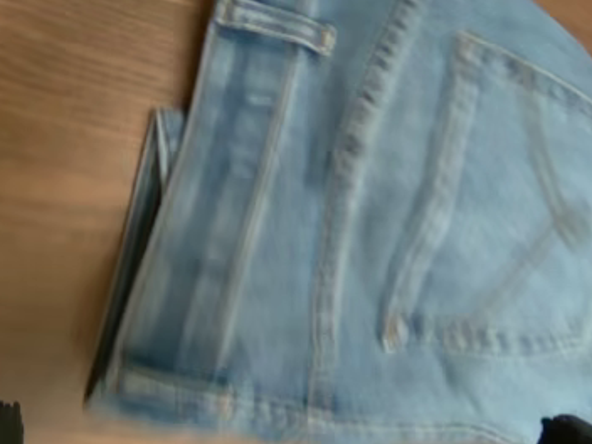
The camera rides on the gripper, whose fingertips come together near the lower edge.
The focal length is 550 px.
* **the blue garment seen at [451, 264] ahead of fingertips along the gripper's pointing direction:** 14.5 cm.
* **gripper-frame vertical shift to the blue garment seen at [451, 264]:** Down 4.6 cm.
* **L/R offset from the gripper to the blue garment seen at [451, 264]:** Right 7.5 cm.
